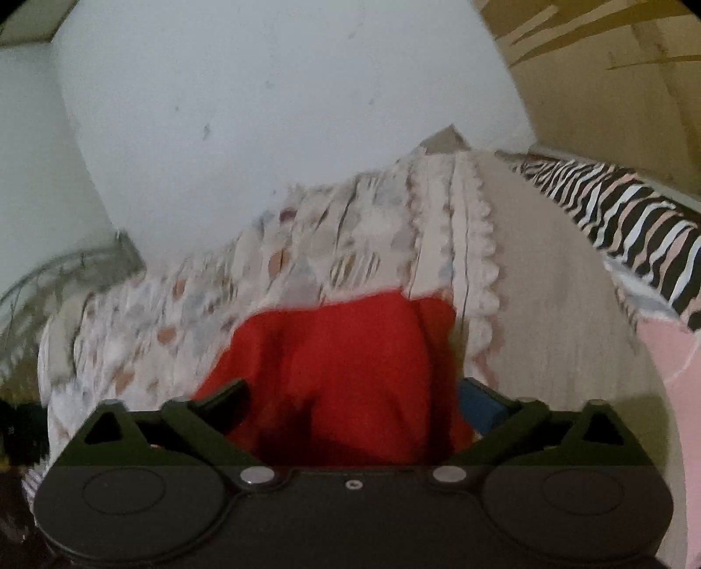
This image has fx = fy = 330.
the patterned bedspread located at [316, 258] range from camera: 0.54 meters
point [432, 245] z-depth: 0.42 meters
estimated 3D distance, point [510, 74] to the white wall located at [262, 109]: 1.11 meters
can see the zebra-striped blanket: YES
